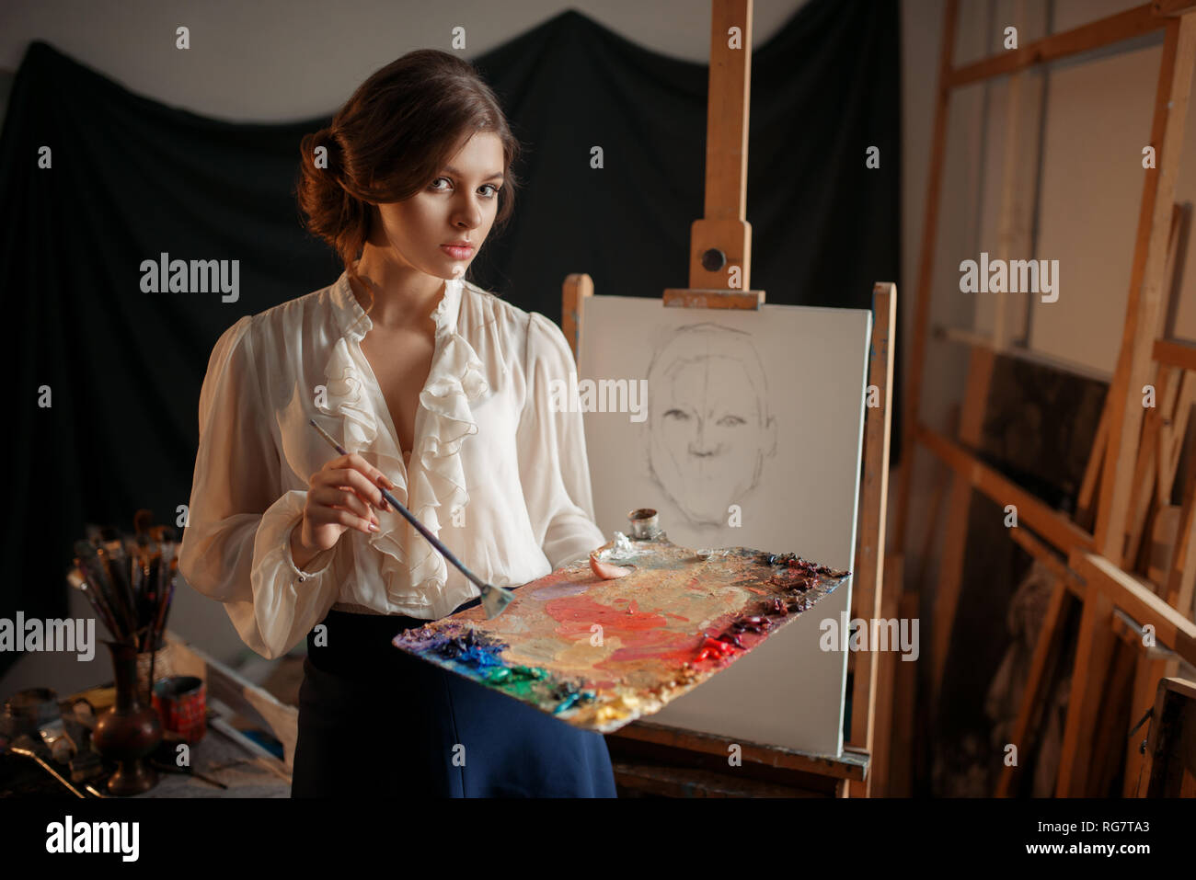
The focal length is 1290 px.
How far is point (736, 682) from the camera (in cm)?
165.4
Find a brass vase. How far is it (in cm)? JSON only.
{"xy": [128, 728], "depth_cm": 162.5}
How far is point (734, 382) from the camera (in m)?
1.650
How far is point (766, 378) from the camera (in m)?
1.632
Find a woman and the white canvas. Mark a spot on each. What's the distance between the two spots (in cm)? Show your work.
Woman: pixel (407, 439), depth: about 129.3 cm
White canvas: pixel (742, 465), depth: about 165.8 cm
Difference across the image: about 37.9 cm
Depth difference = 165.8 - 129.3 = 36.5 cm
Straight-line distance = sqrt(difference across the image^2 + depth difference^2) = sqrt(37.9^2 + 36.5^2) = 52.6 cm
